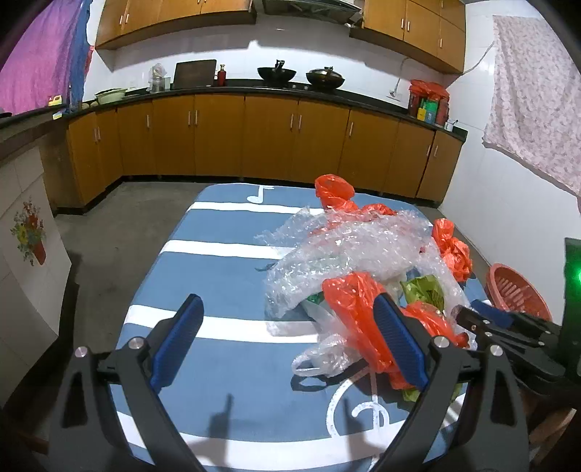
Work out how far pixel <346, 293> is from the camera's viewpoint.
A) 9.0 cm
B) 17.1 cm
B)
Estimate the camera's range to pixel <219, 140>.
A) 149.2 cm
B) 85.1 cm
A)
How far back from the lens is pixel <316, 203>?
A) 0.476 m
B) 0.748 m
A)
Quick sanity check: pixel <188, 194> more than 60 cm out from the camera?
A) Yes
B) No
A)
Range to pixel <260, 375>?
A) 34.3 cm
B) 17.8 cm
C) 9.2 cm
B)
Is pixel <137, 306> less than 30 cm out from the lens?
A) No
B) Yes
B)
